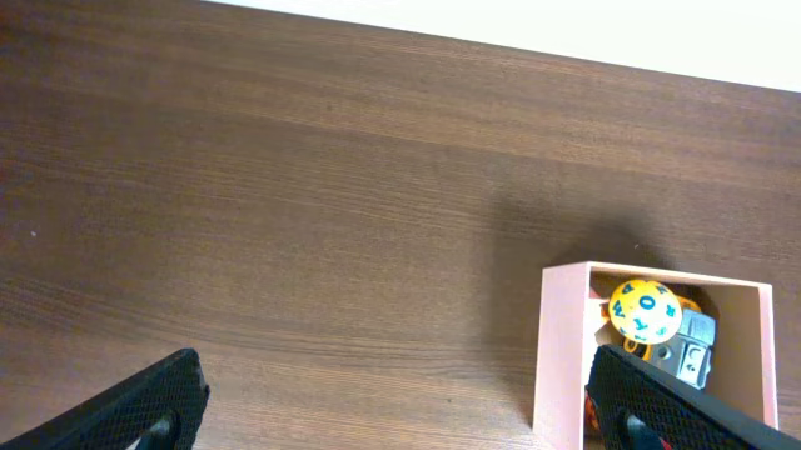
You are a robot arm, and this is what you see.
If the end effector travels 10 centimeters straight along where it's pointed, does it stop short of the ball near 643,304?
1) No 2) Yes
2) Yes
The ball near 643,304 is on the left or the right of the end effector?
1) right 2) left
1) right
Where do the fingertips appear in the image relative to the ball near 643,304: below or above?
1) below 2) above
1) below
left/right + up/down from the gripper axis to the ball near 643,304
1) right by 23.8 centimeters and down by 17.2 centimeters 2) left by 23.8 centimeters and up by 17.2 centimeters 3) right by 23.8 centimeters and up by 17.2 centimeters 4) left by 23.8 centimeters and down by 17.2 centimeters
1) right by 23.8 centimeters and down by 17.2 centimeters
